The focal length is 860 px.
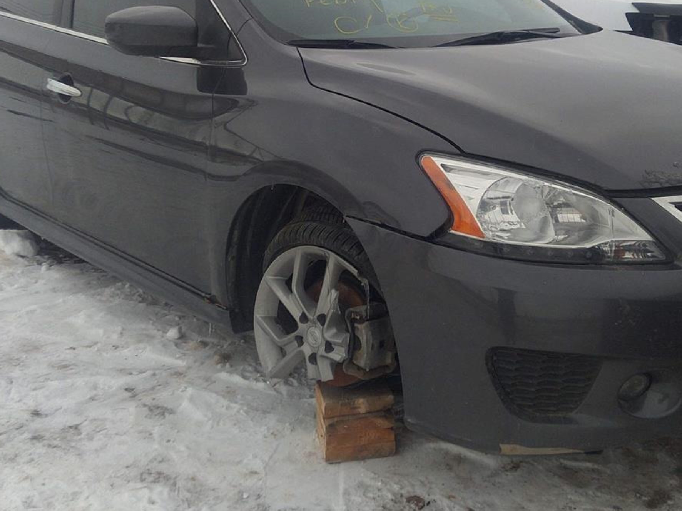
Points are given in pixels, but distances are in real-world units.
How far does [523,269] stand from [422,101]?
521 millimetres

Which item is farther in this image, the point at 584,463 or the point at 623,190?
the point at 584,463

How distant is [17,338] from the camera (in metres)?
3.35

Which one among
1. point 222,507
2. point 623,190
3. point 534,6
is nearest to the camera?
point 623,190

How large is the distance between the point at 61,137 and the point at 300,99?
139cm

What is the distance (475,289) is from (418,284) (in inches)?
6.1

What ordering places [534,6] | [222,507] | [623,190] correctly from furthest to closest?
[534,6] → [222,507] → [623,190]

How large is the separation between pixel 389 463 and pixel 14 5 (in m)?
2.62

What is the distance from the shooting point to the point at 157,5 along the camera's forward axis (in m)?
2.80

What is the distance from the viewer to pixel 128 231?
10.3 feet

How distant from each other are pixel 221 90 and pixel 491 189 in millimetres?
995

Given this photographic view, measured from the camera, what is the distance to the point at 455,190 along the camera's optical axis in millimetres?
2006

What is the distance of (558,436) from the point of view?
2.02 metres

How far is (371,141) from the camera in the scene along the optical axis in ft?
7.05

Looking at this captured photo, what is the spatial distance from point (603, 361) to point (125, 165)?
1809 millimetres

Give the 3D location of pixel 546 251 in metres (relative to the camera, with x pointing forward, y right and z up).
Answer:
(1.95, 0.47, 0.01)

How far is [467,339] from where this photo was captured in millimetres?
2009

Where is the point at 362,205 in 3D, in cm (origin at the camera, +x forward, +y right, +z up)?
(214, 5, 12)

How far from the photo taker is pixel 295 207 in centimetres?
261

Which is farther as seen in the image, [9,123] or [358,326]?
[9,123]

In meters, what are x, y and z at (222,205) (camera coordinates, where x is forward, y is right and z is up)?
(2.64, -0.36, 0.15)

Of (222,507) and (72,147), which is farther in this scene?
(72,147)

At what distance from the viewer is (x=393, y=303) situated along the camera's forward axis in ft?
6.95
